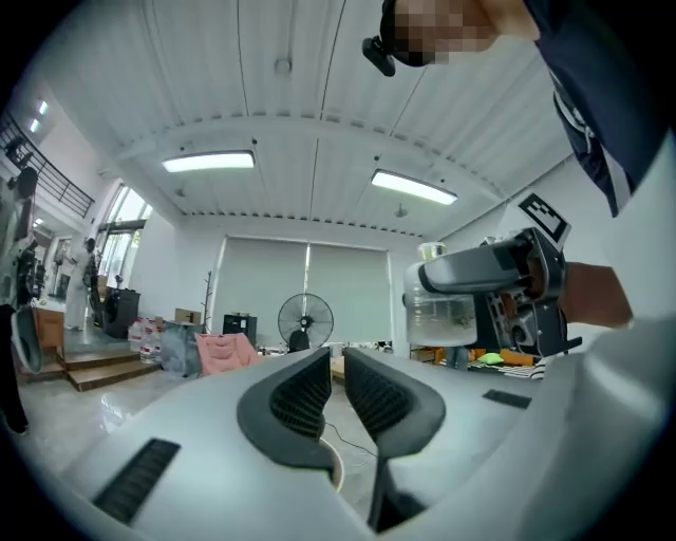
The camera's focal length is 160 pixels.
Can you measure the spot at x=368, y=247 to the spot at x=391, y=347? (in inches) 84.0 in.
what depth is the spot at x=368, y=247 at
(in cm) 338.8 cm.
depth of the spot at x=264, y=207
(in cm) 268.7 cm.
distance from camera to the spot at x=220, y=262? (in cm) 282.3 cm.
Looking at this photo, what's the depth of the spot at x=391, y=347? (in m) 2.954 m.
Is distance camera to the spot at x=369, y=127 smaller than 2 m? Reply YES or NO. YES.
